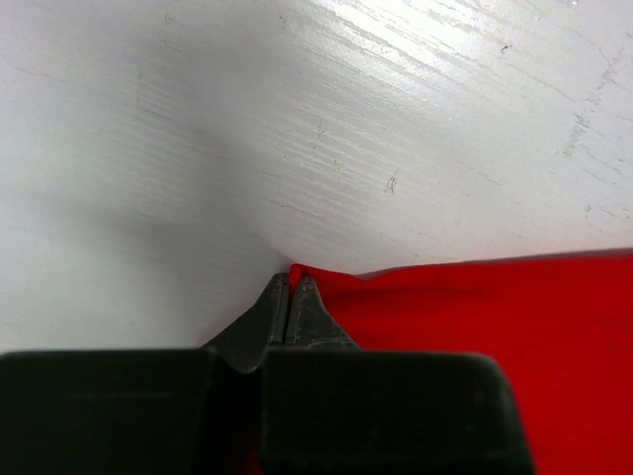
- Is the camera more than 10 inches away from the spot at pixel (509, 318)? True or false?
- false
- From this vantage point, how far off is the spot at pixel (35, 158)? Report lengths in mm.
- 120 millimetres
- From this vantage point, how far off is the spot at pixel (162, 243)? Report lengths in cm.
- 13.9 centimetres
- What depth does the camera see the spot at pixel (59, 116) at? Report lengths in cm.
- 11.4 centimetres
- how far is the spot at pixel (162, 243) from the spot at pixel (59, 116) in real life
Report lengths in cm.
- 5.0 centimetres
